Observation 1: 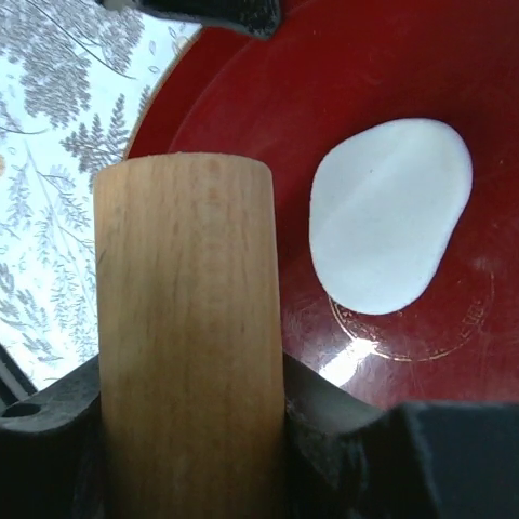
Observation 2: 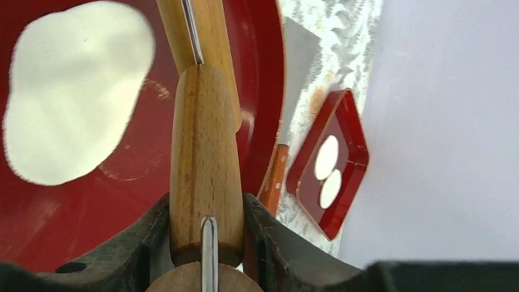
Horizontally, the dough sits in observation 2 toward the left.
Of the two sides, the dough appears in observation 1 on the right.
